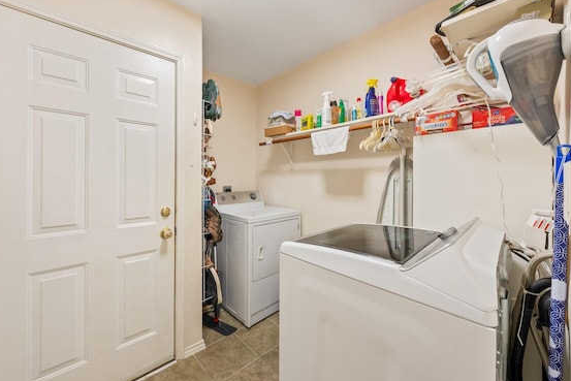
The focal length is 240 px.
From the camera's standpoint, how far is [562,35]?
649 millimetres

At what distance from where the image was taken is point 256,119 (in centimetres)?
315

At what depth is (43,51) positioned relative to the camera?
3.78 feet

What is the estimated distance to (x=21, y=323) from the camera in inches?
44.7

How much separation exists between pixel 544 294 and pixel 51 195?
210cm

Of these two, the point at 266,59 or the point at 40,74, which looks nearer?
the point at 40,74

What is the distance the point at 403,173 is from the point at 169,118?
5.52 ft

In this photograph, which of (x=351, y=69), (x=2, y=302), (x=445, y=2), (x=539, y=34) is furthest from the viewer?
(x=351, y=69)

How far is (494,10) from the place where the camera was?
1.22m

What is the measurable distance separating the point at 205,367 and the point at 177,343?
0.85 feet

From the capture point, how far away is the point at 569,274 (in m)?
0.73

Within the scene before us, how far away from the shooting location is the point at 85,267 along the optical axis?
4.34 ft

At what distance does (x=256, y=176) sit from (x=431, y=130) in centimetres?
209

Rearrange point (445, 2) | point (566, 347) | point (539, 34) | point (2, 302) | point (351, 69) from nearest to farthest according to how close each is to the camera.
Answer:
point (539, 34) → point (566, 347) → point (2, 302) → point (445, 2) → point (351, 69)

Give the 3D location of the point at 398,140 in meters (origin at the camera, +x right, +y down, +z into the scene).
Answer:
(0.79, -0.36, 1.78)

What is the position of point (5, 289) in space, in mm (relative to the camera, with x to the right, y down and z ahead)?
(-1374, 485, 1095)

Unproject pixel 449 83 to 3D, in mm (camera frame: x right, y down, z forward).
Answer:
(731, -486, 1141)

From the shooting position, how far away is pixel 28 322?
1.16 meters

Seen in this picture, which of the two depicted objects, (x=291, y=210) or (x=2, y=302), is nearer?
(x=2, y=302)

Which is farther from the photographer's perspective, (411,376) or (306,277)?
(306,277)

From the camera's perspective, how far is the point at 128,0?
4.67 ft

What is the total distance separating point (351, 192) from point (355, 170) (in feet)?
0.66

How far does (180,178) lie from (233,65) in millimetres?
1561
